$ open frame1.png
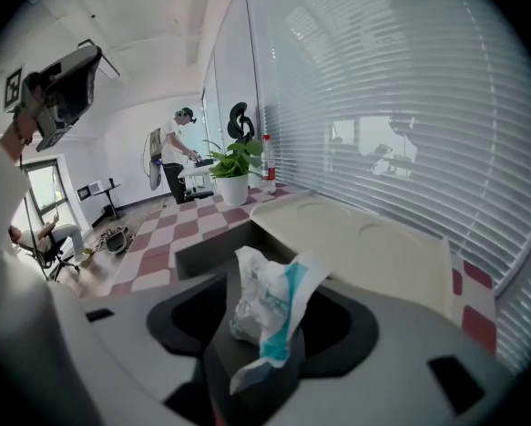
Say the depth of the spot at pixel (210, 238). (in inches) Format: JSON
{"estimate_in": 7.5}
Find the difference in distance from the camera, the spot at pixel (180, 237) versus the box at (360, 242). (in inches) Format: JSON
{"estimate_in": 6.5}
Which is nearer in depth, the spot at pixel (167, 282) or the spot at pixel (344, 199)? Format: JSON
{"estimate": "spot at pixel (167, 282)"}
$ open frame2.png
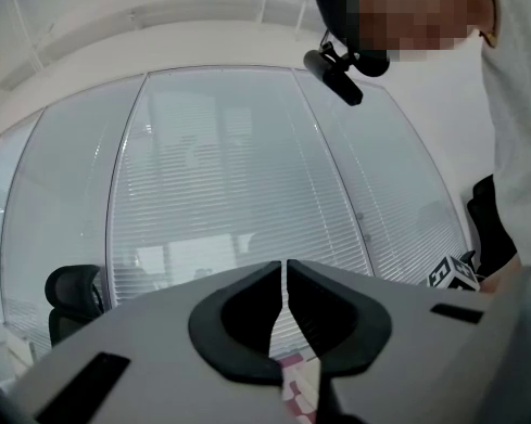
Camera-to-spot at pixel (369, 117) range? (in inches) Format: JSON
{"estimate_in": 38.0}
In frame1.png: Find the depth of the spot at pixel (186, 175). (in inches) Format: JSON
{"estimate_in": 52.5}
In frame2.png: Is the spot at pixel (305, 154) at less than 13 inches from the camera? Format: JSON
{"estimate": false}
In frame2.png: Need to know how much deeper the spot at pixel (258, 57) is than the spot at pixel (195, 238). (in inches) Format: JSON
{"estimate_in": 13.2}
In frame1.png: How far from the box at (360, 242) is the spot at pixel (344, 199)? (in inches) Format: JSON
{"estimate_in": 14.5}
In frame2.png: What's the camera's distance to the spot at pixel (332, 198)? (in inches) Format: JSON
{"estimate_in": 29.3}
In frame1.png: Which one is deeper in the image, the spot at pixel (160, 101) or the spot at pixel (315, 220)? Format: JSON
{"estimate": "spot at pixel (160, 101)"}
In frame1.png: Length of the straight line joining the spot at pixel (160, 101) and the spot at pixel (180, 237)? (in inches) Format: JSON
{"estimate_in": 163.1}
